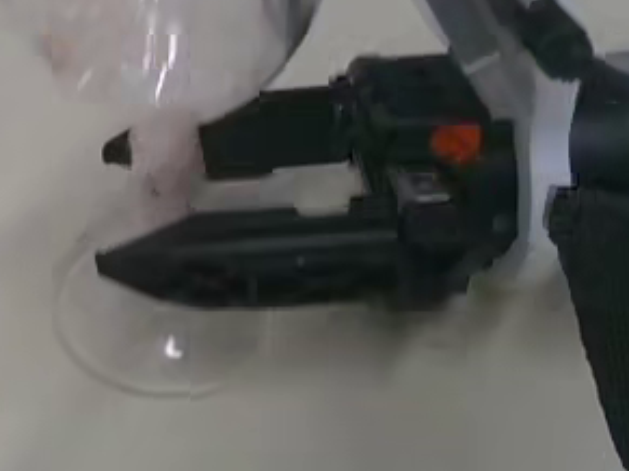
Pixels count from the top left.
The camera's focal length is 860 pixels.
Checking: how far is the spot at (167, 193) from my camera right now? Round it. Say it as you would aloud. twenty-one centimetres
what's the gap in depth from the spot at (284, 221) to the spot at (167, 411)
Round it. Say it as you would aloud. three centimetres
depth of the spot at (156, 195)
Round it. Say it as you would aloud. twenty-one centimetres
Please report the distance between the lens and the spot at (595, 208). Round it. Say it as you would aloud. ten centimetres
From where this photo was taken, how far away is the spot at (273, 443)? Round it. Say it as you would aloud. twenty-three centimetres
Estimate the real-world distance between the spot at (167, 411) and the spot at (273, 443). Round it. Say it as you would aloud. three centimetres
